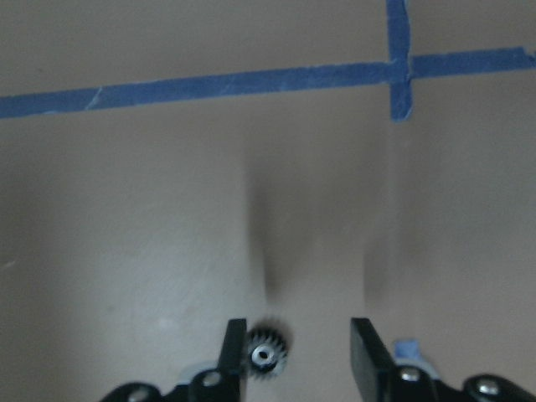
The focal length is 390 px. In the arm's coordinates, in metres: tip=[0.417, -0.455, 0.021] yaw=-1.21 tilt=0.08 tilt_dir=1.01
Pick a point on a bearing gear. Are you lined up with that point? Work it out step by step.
Bearing gear: pixel (266, 356)
Where the gripper would land: (297, 322)
Gap right in the picture ≈ -0.015 m
Gap up in the picture ≈ -0.016 m
Picture right, in the arm's axes = (cos(yaw), sin(yaw)) = (cos(-1.21), sin(-1.21)) = (0.353, -0.936)
Picture up, in the arm's axes = (-sin(yaw), cos(yaw)) = (0.936, 0.353)
Move = gap right × picture right + gap up × picture up = -0.015 × (0.353, -0.936) + (-0.016) × (0.936, 0.353) = (-0.020, 0.008) m
Goal = tip + move = (0.417, -0.455) + (-0.020, 0.008) = (0.397, -0.447) m
Length of the move = √((-0.020)² + 0.008²) = 0.022 m
Lined up (within 0.02 m)? 0.022 ≥ 0.02, so no
